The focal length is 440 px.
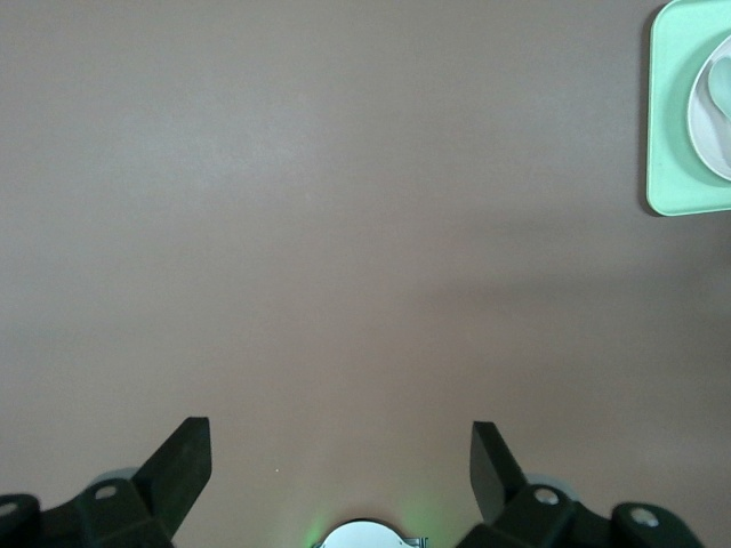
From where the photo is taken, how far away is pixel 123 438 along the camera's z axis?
0.70 metres

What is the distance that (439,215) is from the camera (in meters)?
0.61

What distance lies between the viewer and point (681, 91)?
22.17 inches

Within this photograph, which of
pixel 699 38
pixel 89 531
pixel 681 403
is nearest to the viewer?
pixel 89 531

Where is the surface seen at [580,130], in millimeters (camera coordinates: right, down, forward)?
(280, -196, 581)

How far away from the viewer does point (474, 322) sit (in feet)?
2.10

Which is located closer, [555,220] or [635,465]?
[555,220]

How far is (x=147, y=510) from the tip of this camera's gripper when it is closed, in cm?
7.4

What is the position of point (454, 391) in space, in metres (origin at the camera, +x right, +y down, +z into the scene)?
(0.127, 0.168, 0.664)

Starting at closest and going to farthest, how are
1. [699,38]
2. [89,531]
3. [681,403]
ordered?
[89,531], [699,38], [681,403]

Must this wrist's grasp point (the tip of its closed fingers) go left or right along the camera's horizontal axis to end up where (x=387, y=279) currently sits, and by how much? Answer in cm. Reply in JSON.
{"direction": "right", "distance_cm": 3.7}

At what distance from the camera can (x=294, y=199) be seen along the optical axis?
0.61 m

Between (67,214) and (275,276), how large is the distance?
306 millimetres

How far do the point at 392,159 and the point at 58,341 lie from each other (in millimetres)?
566

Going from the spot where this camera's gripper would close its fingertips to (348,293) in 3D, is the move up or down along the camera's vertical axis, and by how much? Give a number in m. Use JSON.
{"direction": "up", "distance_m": 0.041}

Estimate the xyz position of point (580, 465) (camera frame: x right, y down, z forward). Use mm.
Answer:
(329, 290, 683)

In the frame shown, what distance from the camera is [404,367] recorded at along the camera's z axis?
0.66 metres

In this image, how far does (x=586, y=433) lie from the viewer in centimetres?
67.2

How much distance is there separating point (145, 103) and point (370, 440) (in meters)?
0.58

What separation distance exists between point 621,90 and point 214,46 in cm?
53.1

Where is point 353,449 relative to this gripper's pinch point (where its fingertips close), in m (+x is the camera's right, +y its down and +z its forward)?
(-0.014, 0.204, 0.526)

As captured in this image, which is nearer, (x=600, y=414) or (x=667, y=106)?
(x=667, y=106)

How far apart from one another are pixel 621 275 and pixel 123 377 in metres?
0.75

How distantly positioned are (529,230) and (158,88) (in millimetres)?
534

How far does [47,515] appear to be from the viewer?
0.348 feet

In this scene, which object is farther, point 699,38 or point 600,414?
point 600,414

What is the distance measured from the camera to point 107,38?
569 millimetres
